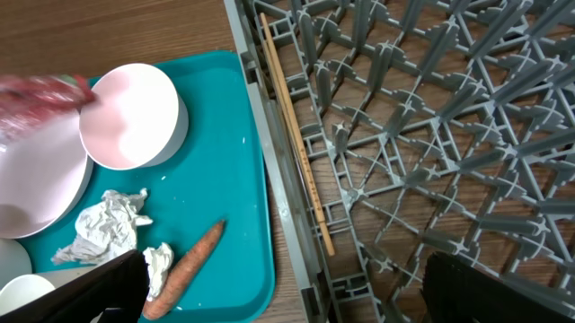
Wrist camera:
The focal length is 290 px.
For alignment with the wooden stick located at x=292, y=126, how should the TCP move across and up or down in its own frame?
The gripper should go 6 mm to the right and 21 mm down.
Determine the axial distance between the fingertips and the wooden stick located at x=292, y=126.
213 mm more.
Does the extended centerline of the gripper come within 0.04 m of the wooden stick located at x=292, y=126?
yes
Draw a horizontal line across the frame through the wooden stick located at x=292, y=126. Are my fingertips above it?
No.
